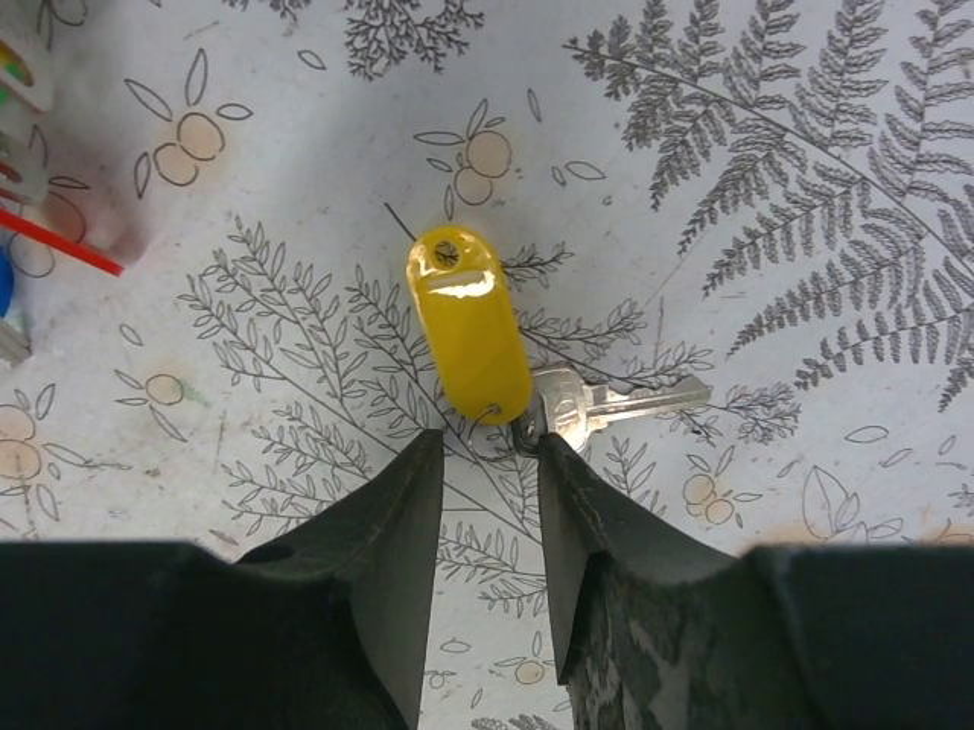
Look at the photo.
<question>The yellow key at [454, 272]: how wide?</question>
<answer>19 mm</answer>
